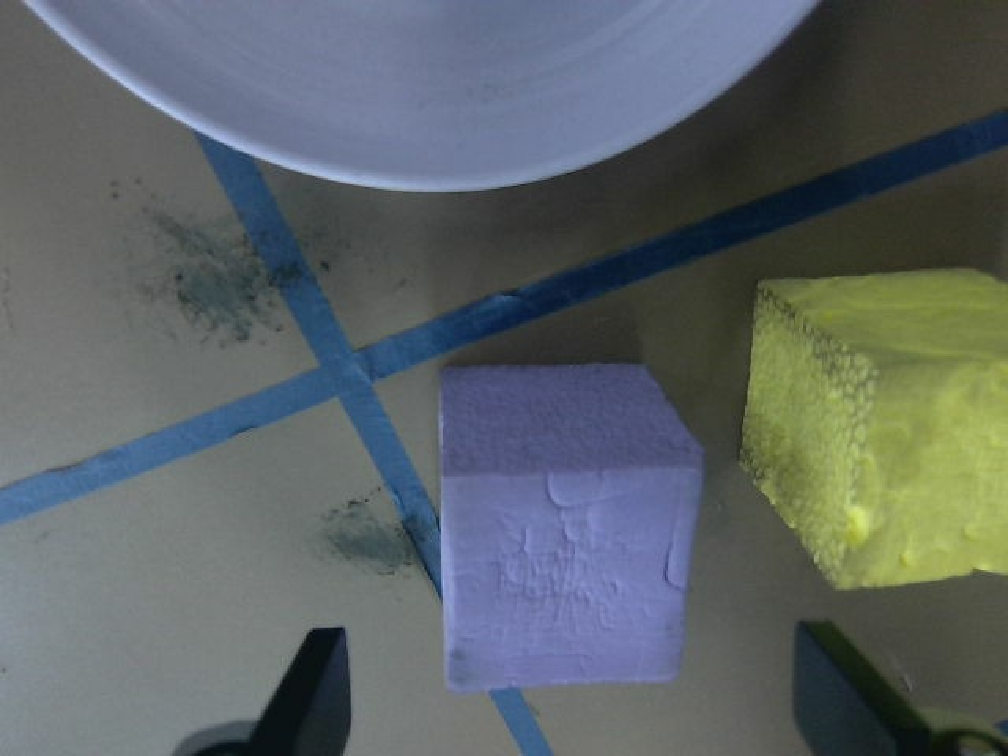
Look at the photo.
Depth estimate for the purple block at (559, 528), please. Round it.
16 cm
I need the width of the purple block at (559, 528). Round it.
6 cm
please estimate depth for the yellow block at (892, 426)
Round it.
15 cm
